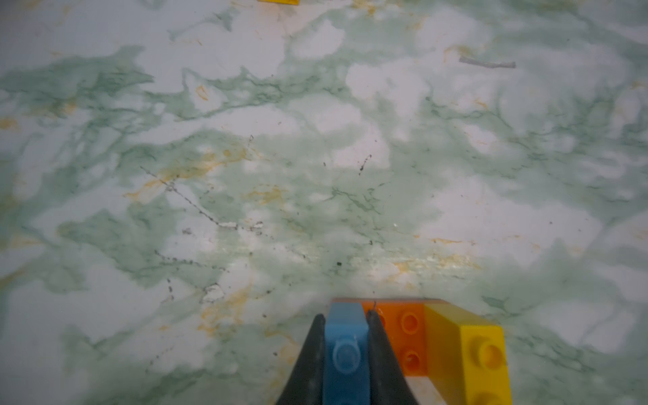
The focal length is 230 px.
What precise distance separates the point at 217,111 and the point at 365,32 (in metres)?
0.119

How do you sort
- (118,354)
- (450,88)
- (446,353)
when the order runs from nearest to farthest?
(446,353) < (118,354) < (450,88)

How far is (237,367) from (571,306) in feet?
0.623

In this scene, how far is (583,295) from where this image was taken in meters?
0.133

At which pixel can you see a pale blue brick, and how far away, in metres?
[346, 350], 0.070 metres

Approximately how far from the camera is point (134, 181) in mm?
137

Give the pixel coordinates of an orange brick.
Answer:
(403,336)

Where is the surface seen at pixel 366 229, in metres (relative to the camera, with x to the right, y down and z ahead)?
(0.018, 0.017, 0.136)

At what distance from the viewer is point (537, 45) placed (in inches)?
6.78

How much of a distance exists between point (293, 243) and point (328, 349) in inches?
2.65

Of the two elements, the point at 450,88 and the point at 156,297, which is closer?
the point at 156,297

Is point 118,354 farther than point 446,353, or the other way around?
point 118,354

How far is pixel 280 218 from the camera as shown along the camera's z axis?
0.445 feet

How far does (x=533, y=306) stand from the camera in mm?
130

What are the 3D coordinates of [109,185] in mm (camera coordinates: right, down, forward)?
(-138, -7, 136)

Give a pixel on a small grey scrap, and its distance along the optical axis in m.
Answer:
(487,64), 0.166 m

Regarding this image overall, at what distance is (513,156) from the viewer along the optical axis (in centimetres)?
15.1

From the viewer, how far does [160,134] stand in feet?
0.475

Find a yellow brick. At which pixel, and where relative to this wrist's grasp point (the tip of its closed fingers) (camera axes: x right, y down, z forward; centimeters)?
(483, 358), offset (4.6, 0.1, -1.6)

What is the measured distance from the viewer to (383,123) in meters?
0.152

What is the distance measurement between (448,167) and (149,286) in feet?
0.619
